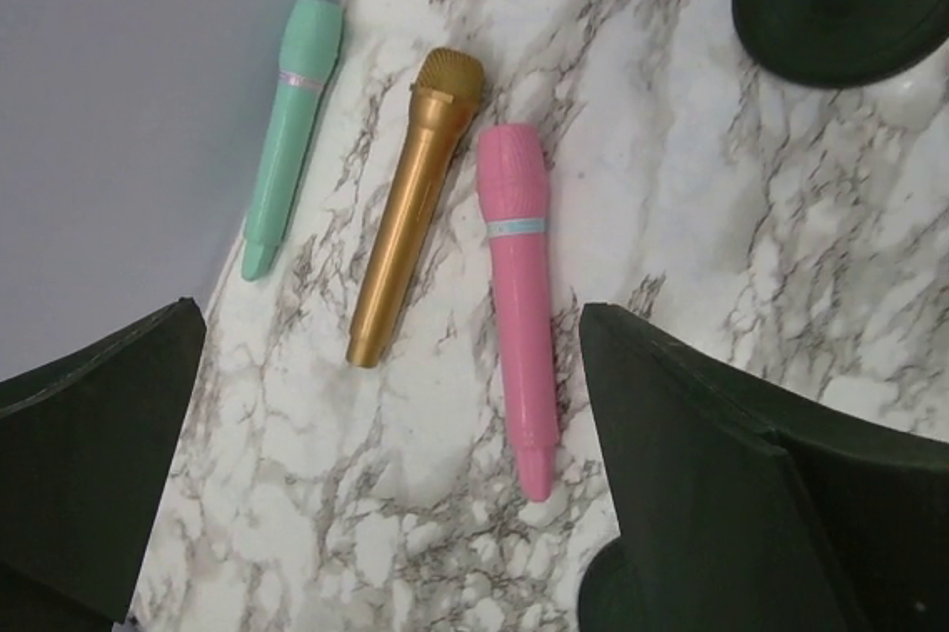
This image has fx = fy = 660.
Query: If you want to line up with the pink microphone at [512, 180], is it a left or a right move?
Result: right
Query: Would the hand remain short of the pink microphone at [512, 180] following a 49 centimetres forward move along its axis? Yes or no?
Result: No.
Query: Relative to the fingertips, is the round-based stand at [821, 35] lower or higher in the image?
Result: Higher.
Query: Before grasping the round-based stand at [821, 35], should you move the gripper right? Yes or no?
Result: Yes.
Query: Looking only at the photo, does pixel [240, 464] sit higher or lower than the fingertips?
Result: Lower.
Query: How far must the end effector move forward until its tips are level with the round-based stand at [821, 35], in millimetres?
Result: 220
